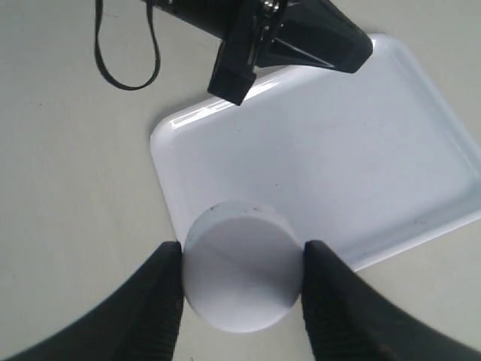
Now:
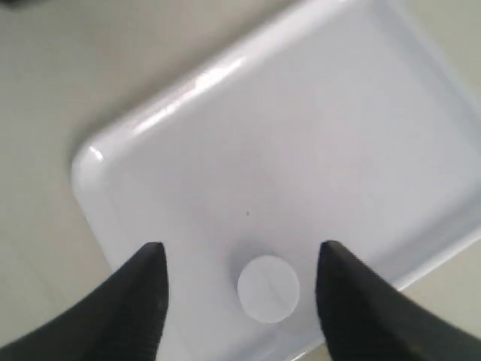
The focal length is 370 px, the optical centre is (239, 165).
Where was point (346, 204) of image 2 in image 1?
[353, 188]
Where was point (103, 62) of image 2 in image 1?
[186, 65]
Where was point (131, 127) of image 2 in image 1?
[199, 112]
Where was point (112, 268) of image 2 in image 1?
[169, 210]
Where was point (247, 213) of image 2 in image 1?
[276, 185]
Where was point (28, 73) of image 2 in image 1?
[130, 65]
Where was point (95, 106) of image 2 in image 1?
[175, 94]
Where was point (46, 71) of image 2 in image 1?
[144, 65]
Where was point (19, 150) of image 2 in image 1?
[116, 118]
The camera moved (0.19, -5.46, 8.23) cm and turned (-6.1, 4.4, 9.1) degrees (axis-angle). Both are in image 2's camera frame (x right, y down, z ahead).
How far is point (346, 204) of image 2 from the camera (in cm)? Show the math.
In image 1: (353, 188)
Lens distortion: small
With the camera's turn undone = (353, 188) rotated by (6.1, -4.4, -9.1) degrees = (322, 133)
Shift in y = 133 − 204 = -71 px
Pixels from centre = 133 − 165 = -32 px
Depth = (focal length × move down − pixels from centre × move ahead) / shift = (370 × (-5.46) − (-32) × 8.23) / (-71) = (-2020.2 − (-263.36)) / (-71) = -1756.84 / (-71) = 24.7 cm
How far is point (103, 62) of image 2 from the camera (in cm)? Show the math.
In image 1: (186, 65)
Lens distortion: small
With the camera's turn undone = (186, 65) rotated by (6.1, -4.4, -9.1) degrees = (135, 32)
Shift in x = 135 − 103 = 32 px
Pixels from centre = 135 − 239 = -104 px
Depth = (focal length × move right − pixels from centre × move ahead) / shift = (370 × 0.19 − (-104) × 8.23) / 32 = (70.3 − (-855.92)) / 32 = 926.22 / 32 = 28.9 cm
